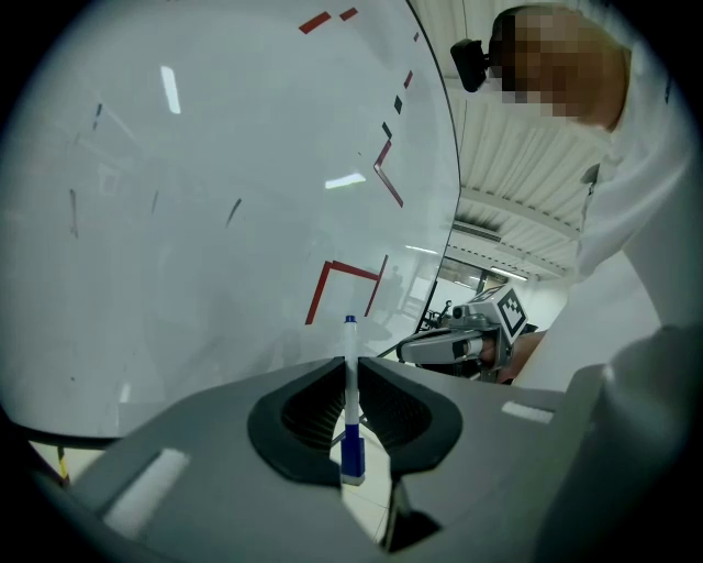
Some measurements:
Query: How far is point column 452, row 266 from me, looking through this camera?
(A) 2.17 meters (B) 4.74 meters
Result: B
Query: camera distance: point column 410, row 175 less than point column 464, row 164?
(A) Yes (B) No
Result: A
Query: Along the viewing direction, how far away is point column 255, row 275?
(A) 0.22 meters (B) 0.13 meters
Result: B
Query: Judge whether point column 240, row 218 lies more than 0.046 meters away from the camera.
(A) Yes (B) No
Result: A
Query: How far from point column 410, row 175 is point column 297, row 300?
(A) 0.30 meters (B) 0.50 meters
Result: A
